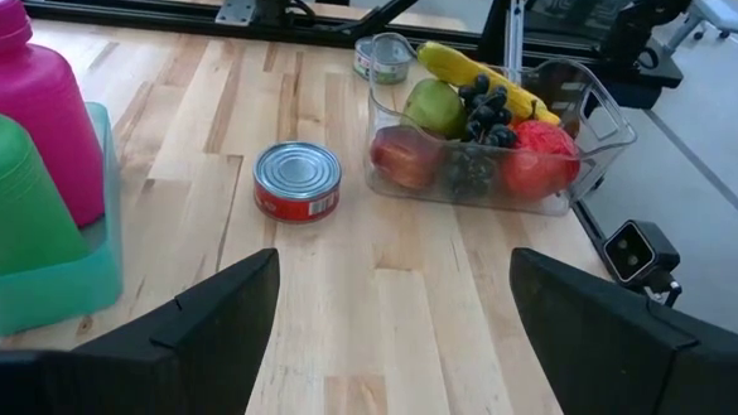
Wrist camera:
Is the gripper's horizontal pixel coordinate larger or smaller than the green fruit seen at (434, 106)'s, when x is measured from the left edge of the camera image? smaller
If the gripper closed right now aiming at the green fruit seen at (434, 106), on which side of the green fruit seen at (434, 106), from the camera's view, would the gripper close, right or left? left
